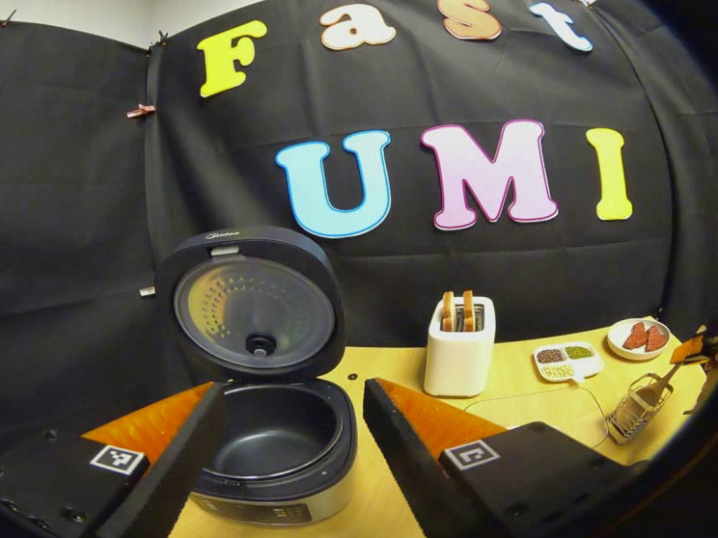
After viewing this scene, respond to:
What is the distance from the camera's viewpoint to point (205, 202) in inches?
35.98

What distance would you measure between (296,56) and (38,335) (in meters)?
1.250

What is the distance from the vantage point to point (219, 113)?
0.838m

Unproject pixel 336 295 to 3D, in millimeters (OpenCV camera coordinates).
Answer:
(-25, 35, 351)

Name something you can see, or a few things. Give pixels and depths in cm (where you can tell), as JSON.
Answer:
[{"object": "wire chopstick holder", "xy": [633, 412]}, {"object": "rice cooker", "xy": [271, 441], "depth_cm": 40.7}, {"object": "table", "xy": [541, 397]}]

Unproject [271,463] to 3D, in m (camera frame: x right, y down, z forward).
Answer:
(-0.104, 0.329, 0.356)

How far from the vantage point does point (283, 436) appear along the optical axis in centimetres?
42.1

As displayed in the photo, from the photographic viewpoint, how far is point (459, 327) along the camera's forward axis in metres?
0.591

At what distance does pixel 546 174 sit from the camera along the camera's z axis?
2.329 ft

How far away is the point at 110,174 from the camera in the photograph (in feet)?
2.360

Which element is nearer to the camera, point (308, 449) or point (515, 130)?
point (308, 449)

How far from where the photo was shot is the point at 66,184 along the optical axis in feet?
1.833

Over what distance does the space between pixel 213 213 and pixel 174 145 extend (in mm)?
352

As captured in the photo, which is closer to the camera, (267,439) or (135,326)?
(267,439)

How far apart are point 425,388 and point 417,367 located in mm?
139

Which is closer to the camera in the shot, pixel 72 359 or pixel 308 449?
pixel 308 449

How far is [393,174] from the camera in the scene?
2.644 feet

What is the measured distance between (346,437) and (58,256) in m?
0.881
